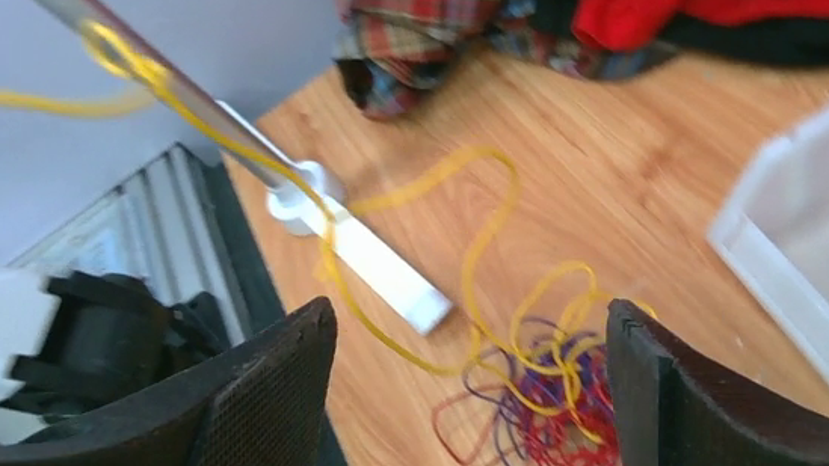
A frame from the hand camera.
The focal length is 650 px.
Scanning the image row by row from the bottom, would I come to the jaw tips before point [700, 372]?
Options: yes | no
no
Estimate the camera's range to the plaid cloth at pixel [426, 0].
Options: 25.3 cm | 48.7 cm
48.7 cm
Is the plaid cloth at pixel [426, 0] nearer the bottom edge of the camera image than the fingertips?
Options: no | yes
no
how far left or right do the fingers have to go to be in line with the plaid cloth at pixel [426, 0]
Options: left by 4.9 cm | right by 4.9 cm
left by 4.9 cm
